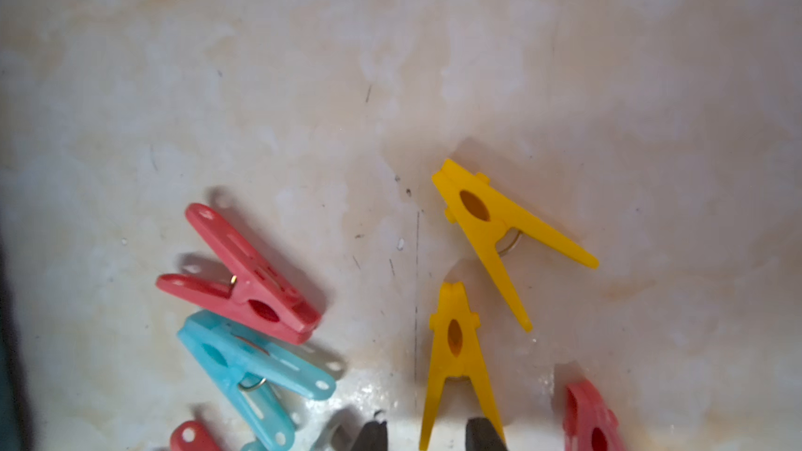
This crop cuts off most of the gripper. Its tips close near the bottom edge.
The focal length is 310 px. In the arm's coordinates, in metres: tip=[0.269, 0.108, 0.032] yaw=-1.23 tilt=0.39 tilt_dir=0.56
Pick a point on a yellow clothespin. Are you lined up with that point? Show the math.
Yellow clothespin: pixel (454, 360)
Where the gripper would land: (439, 414)
Error right in the picture ≈ 0.005 m
Error up in the picture ≈ 0.021 m
Picture right, in the arm's axes = (cos(yaw), sin(yaw)) = (cos(-1.23), sin(-1.23)) = (0.334, -0.942)
Picture up, in the arm's axes = (-sin(yaw), cos(yaw)) = (0.942, 0.334)
Move = error right × picture right + error up × picture up = 0.005 × (0.334, -0.942) + 0.021 × (0.942, 0.334) = (0.021, 0.002) m
Goal = tip + move = (0.269, 0.108) + (0.021, 0.002) = (0.290, 0.110) m
Distance to move = √(0.021² + 0.002²) = 0.021 m
Lined up (within 0.02 m)? 0.021 ≥ 0.02, so no
